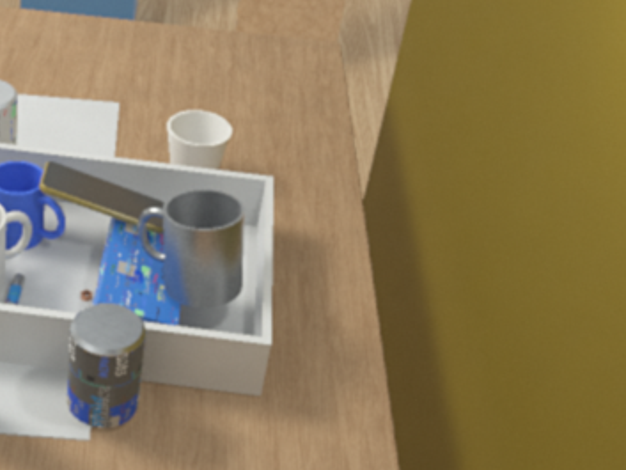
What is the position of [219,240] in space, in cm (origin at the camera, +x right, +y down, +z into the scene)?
(-9.8, 0.6, 117.4)

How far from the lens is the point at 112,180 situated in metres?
1.383

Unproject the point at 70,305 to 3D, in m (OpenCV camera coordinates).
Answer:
(-0.274, 0.081, 1.254)

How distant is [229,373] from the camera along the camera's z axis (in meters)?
1.183

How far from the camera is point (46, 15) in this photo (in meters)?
1.796

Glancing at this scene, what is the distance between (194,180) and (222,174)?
0.119 ft

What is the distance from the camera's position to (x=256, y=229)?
142.5cm

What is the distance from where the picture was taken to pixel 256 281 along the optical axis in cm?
134.2

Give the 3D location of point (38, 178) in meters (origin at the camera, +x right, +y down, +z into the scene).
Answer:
(-0.327, -0.067, 1.315)

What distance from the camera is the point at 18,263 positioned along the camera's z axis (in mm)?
1295

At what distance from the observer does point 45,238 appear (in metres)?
1.339

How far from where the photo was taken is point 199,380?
1189 mm

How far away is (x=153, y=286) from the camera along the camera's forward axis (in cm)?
123.8
